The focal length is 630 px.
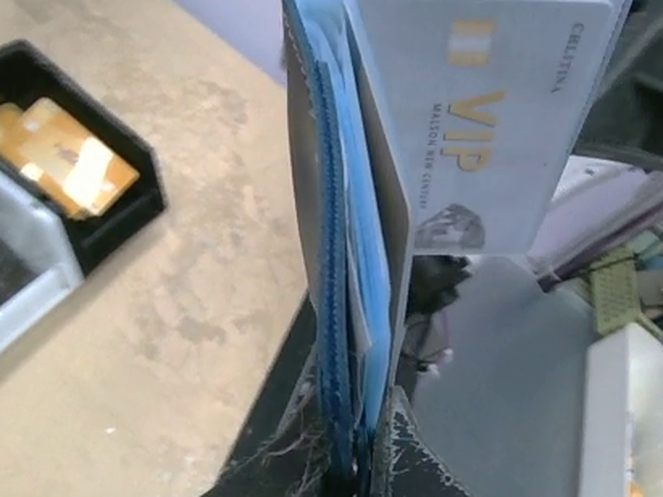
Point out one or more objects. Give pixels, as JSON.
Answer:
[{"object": "pale card", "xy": [494, 113]}, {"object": "card holder", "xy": [333, 225]}]

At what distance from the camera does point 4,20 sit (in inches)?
27.13

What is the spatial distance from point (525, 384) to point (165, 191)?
20.30 inches

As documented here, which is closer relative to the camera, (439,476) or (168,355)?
(439,476)

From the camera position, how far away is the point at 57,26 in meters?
0.72

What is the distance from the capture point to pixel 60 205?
513 mm

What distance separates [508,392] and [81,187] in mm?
554

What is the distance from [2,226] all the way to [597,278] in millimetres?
875

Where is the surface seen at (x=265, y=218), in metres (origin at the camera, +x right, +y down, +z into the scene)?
(-0.074, -0.033, 0.737)

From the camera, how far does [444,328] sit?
776 millimetres

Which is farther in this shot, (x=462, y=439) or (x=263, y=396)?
(x=462, y=439)

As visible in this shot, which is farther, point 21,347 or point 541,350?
point 541,350

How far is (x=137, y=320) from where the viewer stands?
1.914 ft

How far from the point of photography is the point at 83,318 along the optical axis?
0.56m

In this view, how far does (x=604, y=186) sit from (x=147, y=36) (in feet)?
2.08

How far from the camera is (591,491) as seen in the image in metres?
0.73

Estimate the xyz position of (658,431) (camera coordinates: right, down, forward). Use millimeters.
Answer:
(460, 256, 821)

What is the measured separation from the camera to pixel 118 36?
30.22 inches
